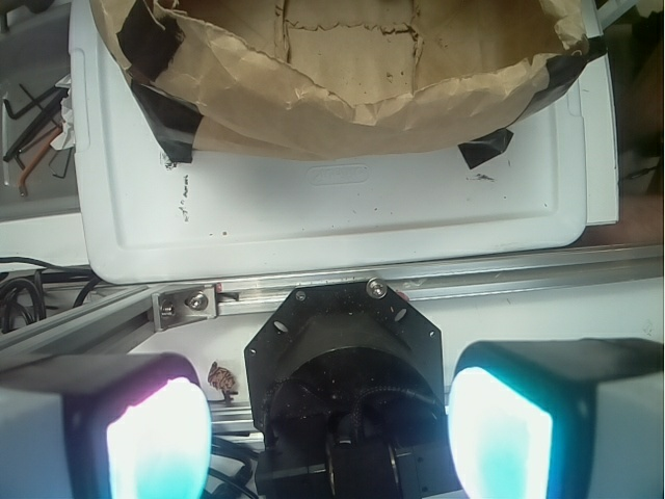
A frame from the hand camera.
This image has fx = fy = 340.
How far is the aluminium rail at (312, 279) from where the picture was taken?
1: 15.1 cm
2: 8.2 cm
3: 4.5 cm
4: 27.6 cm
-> 4
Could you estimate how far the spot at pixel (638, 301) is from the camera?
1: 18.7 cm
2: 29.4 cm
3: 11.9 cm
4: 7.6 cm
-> 2
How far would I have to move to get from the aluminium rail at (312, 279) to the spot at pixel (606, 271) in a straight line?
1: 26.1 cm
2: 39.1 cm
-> 1
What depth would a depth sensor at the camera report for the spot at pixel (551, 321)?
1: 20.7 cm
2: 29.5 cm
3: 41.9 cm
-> 2
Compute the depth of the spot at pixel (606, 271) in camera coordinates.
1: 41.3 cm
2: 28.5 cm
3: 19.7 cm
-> 2
